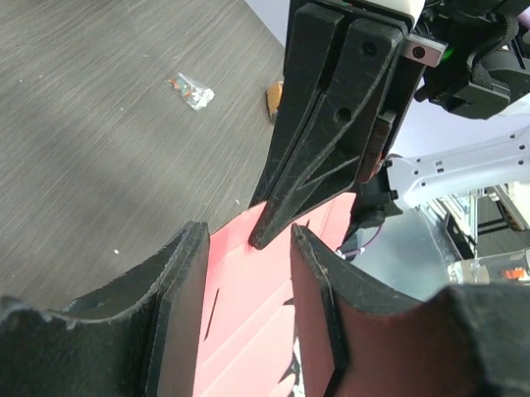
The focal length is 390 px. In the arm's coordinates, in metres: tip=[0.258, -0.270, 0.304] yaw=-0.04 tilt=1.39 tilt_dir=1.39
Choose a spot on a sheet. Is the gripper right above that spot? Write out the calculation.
Sheet: at (246, 317)
Going straight down, the gripper lands at: (53, 310)
Gap right in the picture ≈ 0.074 m
Gap up in the picture ≈ -0.018 m
Picture right, in the arm's axes = (cos(yaw), sin(yaw)) = (cos(-0.04), sin(-0.04)) = (0.999, -0.040)
Picture up, in the arm's axes = (-sin(yaw), cos(yaw)) = (0.040, 0.999)
Move = gap right × picture right + gap up × picture up = 0.074 × (0.999, -0.040) + (-0.018) × (0.040, 0.999) = (0.073, -0.021) m
Target = tip + move = (0.258, -0.270) + (0.073, -0.021) = (0.331, -0.291) m
Length of the move = √(0.073² + (-0.021)²) = 0.076 m
Lined up (within 0.02 m)? 0.076 ≥ 0.02, so no
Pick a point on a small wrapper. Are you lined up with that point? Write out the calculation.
Small wrapper: at (193, 91)
Going straight down, the gripper lands at: (53, 310)
Gap right in the picture ≈ 0.118 m
Gap up in the picture ≈ 0.306 m
Picture right, in the arm's axes = (cos(yaw), sin(yaw)) = (cos(-0.04), sin(-0.04)) = (0.999, -0.040)
Picture up, in the arm's axes = (-sin(yaw), cos(yaw)) = (0.040, 0.999)
Move = gap right × picture right + gap up × picture up = 0.118 × (0.999, -0.040) + 0.306 × (0.040, 0.999) = (0.130, 0.301) m
Target = tip + move = (0.258, -0.270) + (0.130, 0.301) = (0.388, 0.031) m
Length of the move = √(0.130² + 0.301²) = 0.328 m
Lined up (within 0.02 m)? 0.328 ≥ 0.02, so no
